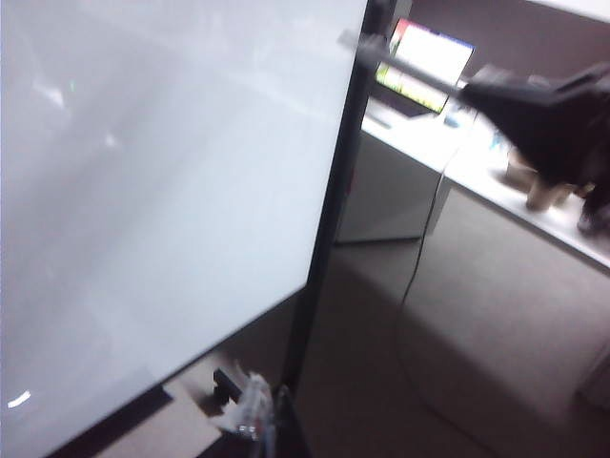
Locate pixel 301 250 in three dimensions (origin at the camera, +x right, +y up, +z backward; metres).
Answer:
(-0.020, -0.035, -0.737)

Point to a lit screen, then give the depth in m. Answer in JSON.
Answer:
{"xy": [428, 57], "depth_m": 1.482}

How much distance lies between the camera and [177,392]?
135.4 cm

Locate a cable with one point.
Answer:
(412, 280)

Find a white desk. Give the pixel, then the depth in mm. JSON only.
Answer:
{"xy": [400, 181], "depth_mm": 1904}

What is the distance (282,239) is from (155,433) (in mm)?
904

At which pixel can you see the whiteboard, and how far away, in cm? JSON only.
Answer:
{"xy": [161, 191], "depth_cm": 44.4}

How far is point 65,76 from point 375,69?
0.40m

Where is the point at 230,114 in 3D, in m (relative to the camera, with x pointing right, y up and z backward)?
(-0.088, 0.123, -0.460)

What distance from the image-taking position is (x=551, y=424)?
1.46 m

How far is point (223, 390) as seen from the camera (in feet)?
4.29

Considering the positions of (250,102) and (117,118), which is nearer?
(117,118)

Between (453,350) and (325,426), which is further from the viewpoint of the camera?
(453,350)

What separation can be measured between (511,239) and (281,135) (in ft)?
6.85

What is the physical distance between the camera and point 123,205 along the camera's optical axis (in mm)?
418

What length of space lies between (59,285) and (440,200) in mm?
1822

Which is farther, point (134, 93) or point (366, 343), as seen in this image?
point (366, 343)

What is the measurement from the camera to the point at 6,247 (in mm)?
353

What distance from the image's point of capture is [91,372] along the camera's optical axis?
500mm

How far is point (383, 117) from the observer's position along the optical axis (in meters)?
1.35

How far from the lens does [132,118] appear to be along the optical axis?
37.8cm

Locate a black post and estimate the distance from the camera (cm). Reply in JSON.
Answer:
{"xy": [328, 218], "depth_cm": 73.5}
